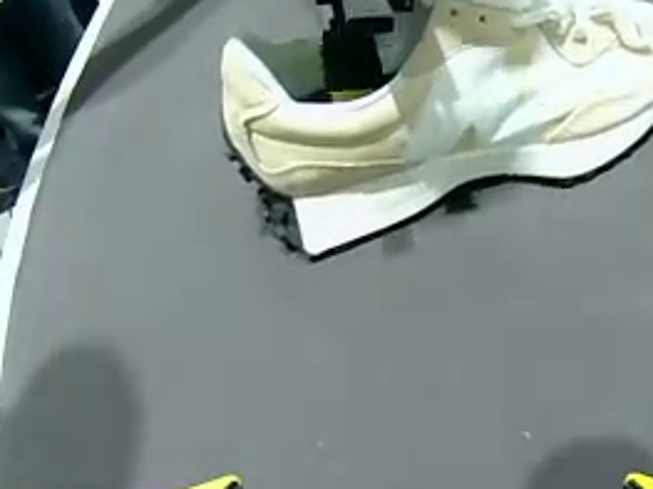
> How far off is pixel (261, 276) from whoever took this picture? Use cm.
about 31.1 centimeters
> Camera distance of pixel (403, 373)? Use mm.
about 250 millimeters
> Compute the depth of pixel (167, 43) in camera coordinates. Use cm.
about 53.1 centimeters
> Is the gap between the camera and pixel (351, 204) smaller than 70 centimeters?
yes
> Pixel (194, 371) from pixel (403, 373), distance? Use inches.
about 4.8 inches
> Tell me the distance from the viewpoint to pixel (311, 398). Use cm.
about 25.8 centimeters
